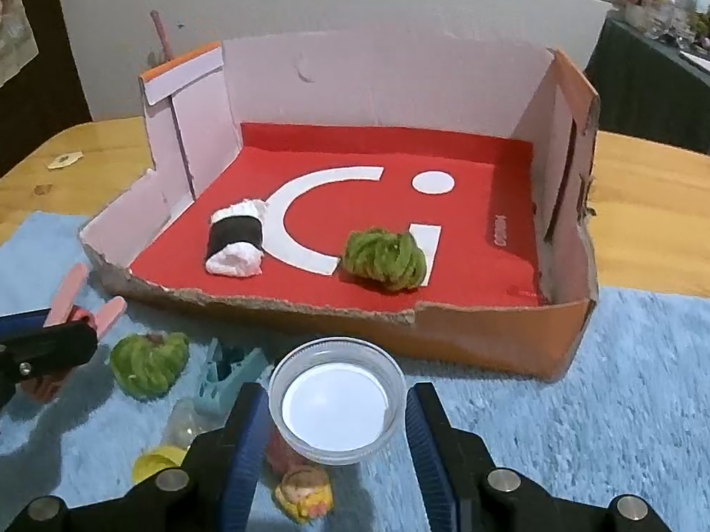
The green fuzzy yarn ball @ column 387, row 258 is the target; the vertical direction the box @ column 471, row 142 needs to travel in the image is down.
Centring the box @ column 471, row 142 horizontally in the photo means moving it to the left.
